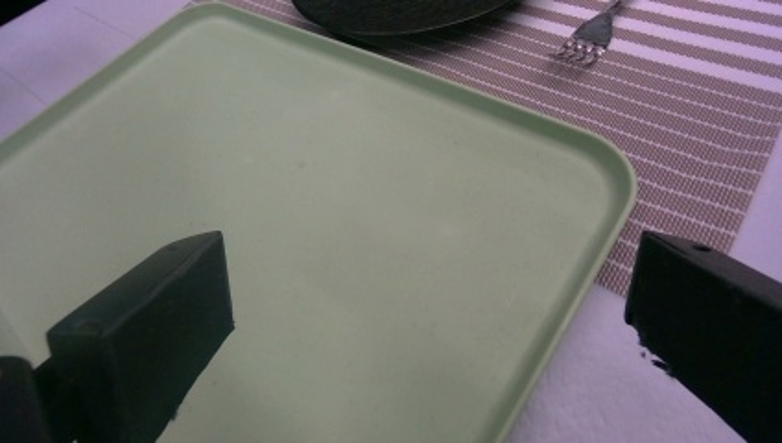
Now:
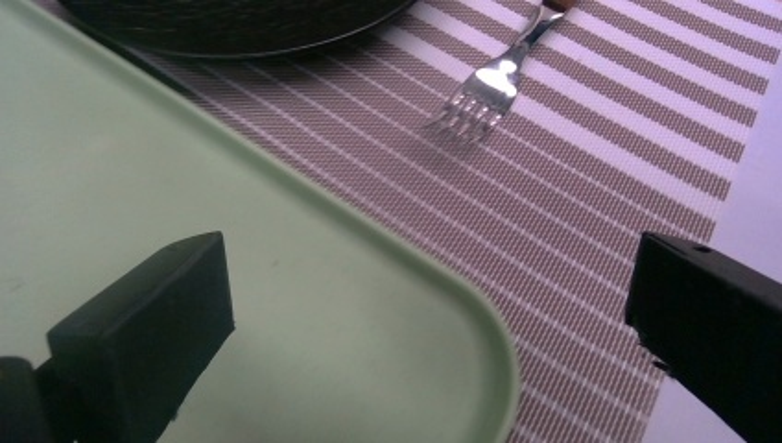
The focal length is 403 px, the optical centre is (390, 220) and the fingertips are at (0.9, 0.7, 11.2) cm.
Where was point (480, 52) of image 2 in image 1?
[579, 18]
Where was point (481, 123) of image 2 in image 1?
[591, 54]
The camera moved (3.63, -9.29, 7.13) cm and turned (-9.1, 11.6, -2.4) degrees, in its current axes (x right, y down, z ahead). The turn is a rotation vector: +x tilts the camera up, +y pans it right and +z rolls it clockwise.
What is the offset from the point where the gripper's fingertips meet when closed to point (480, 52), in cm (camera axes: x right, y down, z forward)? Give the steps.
Same point in image 1: (579, 18)
Lens distortion: small
Without the rotation = (579, 18) rotated by (9.1, -11.6, 2.4) degrees = (509, -43)
Disparity in y = -43 - 52 = -95 px
Pixels from centre = -43 - 220 = -263 px
Depth = (focal length * move down - pixels from centre * move ahead) / disparity = (403 * (-9.29) - (-263) * 7.13) / (-95) = (-3743.87 - (-1875.19)) / (-95) = -1868.68 / (-95) = 19.7 cm
Right of the camera = (x - centre x) * depth / focal length = (480 - 390) * 19.7 / 403 = 4.4 cm
Down from the camera = (y - centre y) * depth / focal length = (52 - 220) * 19.7 / 403 = -8.2 cm
Offset = (right, down, depth) - fingertips = (4.4, -8.2, 19.7) - (0.9, 0.7, 11.2) = (3.5, -8.9, 8.5) cm
Would the fingertips close on that exact spot? no
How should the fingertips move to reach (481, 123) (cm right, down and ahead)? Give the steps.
Same point in image 1: (591, 54)
Lens distortion: small
Without the rotation = (591, 54) rotated by (9.1, -11.6, 2.4) degrees = (516, -2)
Disparity in y = -2 - 123 = -125 px
Pixels from centre = -2 - 220 = -222 px
Depth = (focal length * move down - pixels from centre * move ahead) / disparity = (403 * (-9.29) - (-222) * 7.13) / (-125) = (-3743.87 - (-1582.86)) / (-125) = -2161.01 / (-125) = 17.3 cm
Right of the camera = (x - centre x) * depth / focal length = (481 - 390) * 17.3 / 403 = 3.9 cm
Down from the camera = (y - centre y) * depth / focal length = (123 - 220) * 17.3 / 403 = -4.2 cm
Offset = (right, down, depth) - fingertips = (3.9, -4.2, 17.3) - (0.9, 0.7, 11.2) = (3.0, -4.9, 6.1) cm
Would the fingertips close on that exact spot? no
